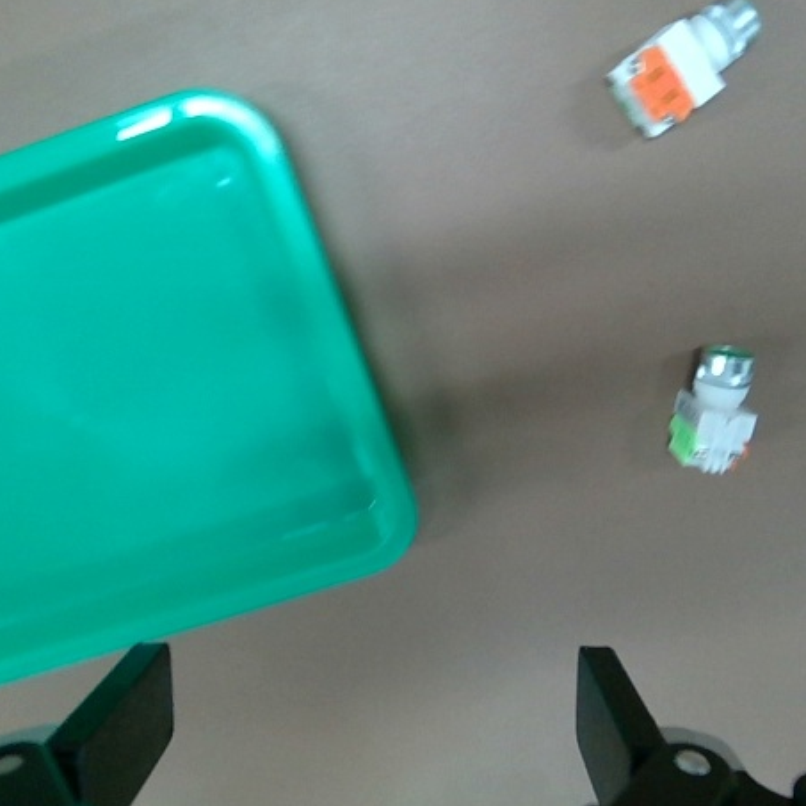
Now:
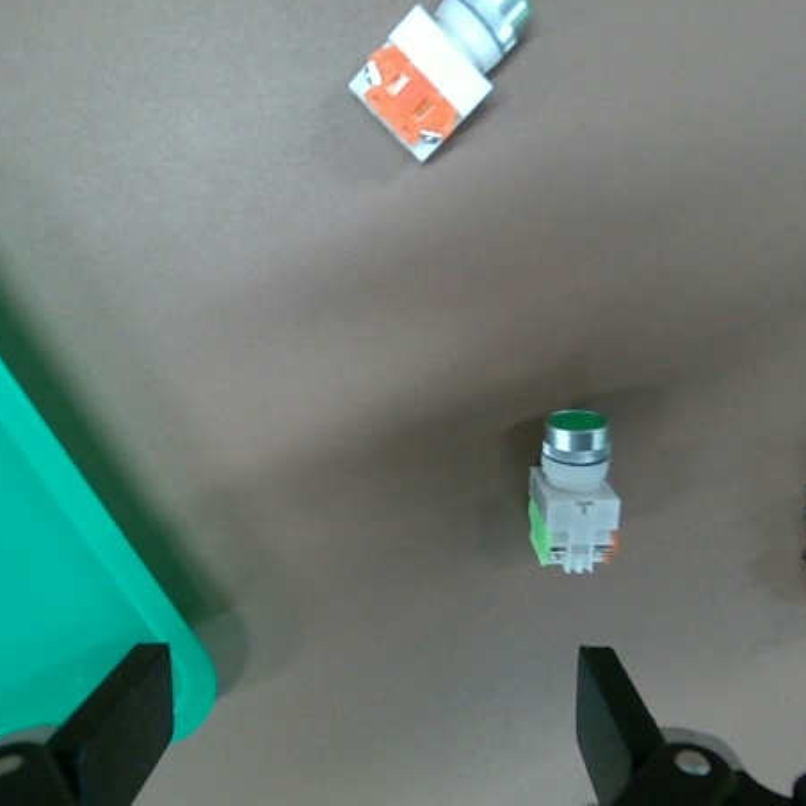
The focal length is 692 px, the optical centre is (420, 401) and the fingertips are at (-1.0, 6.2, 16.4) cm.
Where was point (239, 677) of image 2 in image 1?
[422, 533]
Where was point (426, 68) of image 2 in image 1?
[680, 67]
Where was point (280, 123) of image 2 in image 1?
[546, 93]
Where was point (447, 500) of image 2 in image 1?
[609, 409]
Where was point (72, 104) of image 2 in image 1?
[392, 59]
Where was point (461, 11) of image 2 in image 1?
[709, 26]
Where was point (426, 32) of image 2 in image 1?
[684, 40]
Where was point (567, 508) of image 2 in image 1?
[715, 419]
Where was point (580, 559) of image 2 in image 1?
[717, 462]
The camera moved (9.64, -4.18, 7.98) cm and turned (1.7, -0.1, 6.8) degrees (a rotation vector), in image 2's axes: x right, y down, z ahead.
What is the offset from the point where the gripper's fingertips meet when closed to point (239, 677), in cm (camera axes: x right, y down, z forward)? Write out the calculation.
Same point in image 1: (422, 533)
Lens distortion: small
Without the rotation = (422, 533) rotated by (-1.7, 0.1, -6.8) degrees = (440, 553)
Parallax in x = 440 − 239 = 201 px
Pixels from centre = 440 − 420 = 20 px
Depth = (focal length × move right − pixels from centre × move ahead) ÷ parallax = (692 × 9.64 − 20 × 7.98) ÷ 201 = (6670.88 − 159.6) ÷ 201 = 6511.28 ÷ 201 = 32.4 cm
Right of the camera = (x − centre x) × depth ÷ focal length = (239 − 420) × 32.4 ÷ 692 = -8.5 cm
Down from the camera = (y − centre y) × depth ÷ focal length = (677 − 401) × 32.4 ÷ 692 = 12.9 cm
Offset = (right, down, depth) − fingertips = (-8.5, 12.9, 32.4) − (-1.0, 6.2, 16.4) = (-7.5, 6.7, 16.0) cm
Between the fingers? no
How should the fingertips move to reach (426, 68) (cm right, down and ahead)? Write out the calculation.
Same point in image 1: (680, 67)
Lens distortion: small
Without the rotation = (680, 67) rotated by (-1.7, 0.1, -6.8) degrees = (638, 64)
Parallax in x = 638 − 426 = 212 px
Pixels from centre = 638 − 420 = 218 px
Depth = (focal length × move right − pixels from centre × move ahead) ÷ parallax = (692 × 9.64 − 218 × 7.98) ÷ 212 = (6670.88 − 1739.64) ÷ 212 = 4931.24 ÷ 212 = 23.3 cm
Right of the camera = (x − centre x) × depth ÷ focal length = (426 − 420) × 23.3 ÷ 692 = 0.2 cm
Down from the camera = (y − centre y) × depth ÷ focal length = (68 − 401) × 23.3 ÷ 692 = -11.2 cm
Offset = (right, down, depth) − fingertips = (0.2, -11.2, 23.3) − (-1.0, 6.2, 16.4) = (1.2, -17.4, 6.9) cm
Between the fingers? no
